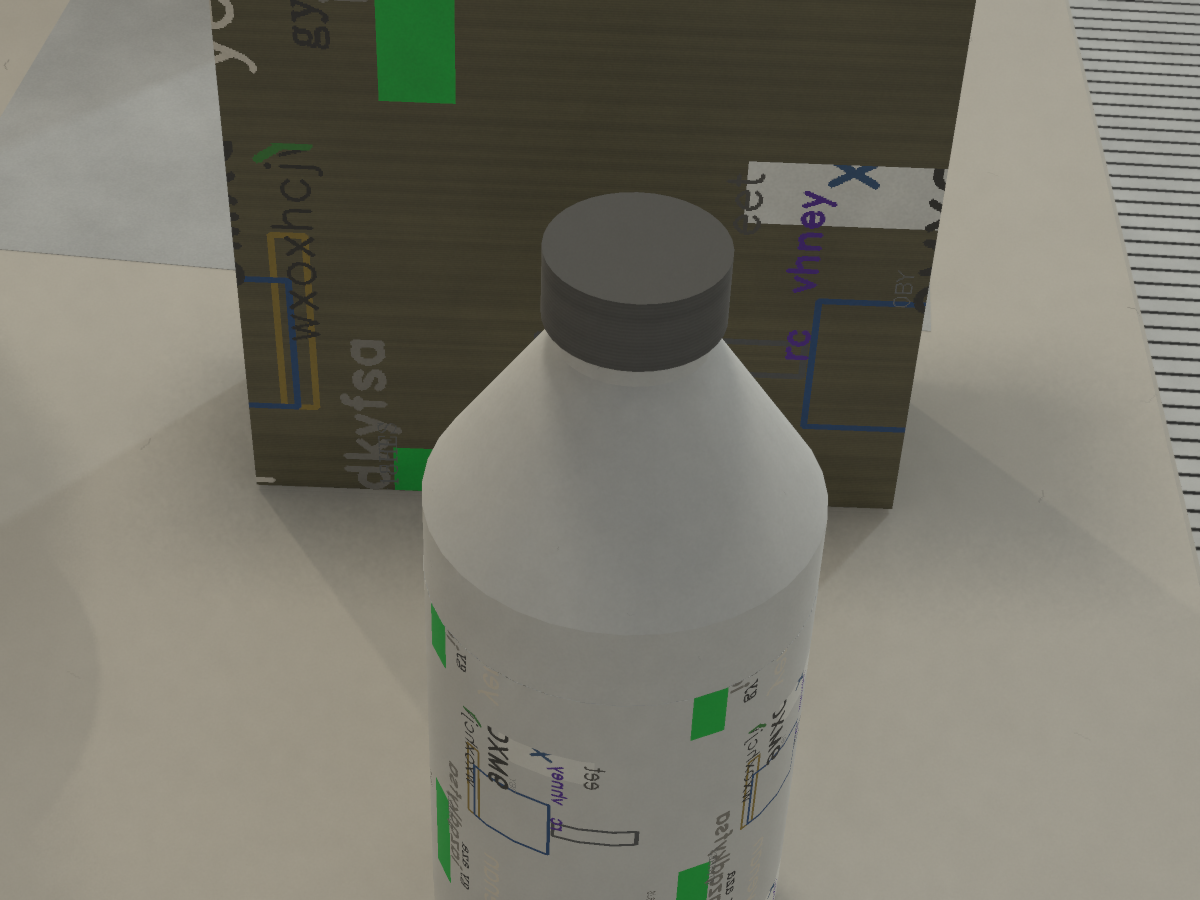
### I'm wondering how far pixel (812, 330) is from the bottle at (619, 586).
0.18 metres

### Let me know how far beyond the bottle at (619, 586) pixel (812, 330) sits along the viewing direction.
0.16 metres

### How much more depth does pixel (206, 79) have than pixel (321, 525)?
0.16 metres

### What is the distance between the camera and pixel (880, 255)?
0.48 metres

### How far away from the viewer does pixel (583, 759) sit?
0.36 metres

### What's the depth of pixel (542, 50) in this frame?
0.45 metres

